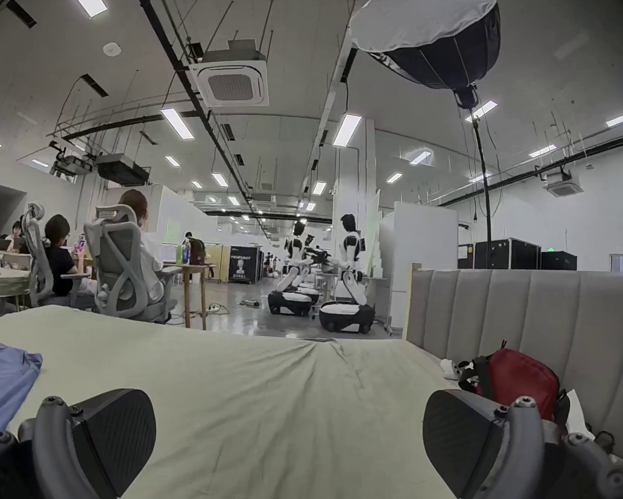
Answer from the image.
In this photo, of the spot at pixel (263, 322) and the spot at pixel (150, 175), the more distant one is the spot at pixel (150, 175).
Looking through the camera, the spot at pixel (291, 332) is about 2.80 meters away.
Of the spot at pixel (296, 188) and the spot at pixel (117, 190), the one sitting further away is the spot at pixel (296, 188).
The range from the camera to the spot at pixel (298, 276) is 4.03 meters.
From where the picture was taken, the spot at pixel (137, 241) is about 1.10 meters away.
The direct distance between the spot at pixel (150, 175) and the spot at pixel (298, 276) works out to 6.10 meters.
